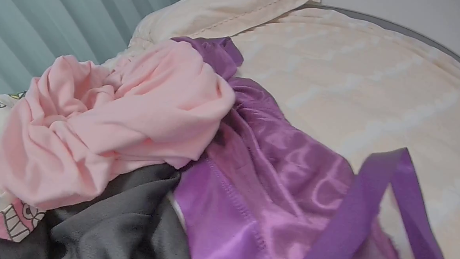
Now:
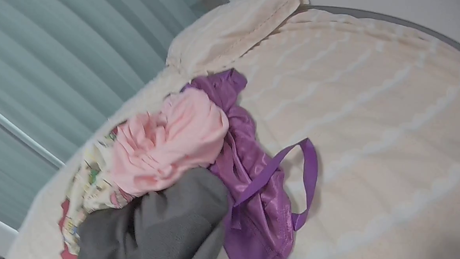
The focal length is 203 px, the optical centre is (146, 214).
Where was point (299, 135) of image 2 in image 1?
[362, 138]
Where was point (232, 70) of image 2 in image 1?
[226, 39]
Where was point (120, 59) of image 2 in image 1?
[79, 34]
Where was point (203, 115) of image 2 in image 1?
[188, 74]
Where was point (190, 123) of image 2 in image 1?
[163, 83]
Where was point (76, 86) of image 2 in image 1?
[23, 56]
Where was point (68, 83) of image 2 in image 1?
[14, 51]
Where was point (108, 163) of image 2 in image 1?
out of view
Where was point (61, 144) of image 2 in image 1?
out of view
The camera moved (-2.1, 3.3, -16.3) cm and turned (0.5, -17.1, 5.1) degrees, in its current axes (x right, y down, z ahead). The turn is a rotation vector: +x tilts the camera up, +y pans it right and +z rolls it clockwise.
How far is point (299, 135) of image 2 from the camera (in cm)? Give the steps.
In image 1: (362, 138)
Lens distortion: too large to triangulate
Estimated depth ≈ 21.4 cm
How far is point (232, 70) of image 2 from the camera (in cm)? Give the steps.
In image 1: (226, 39)
Lens distortion: too large to triangulate
Estimated depth ≈ 36.2 cm
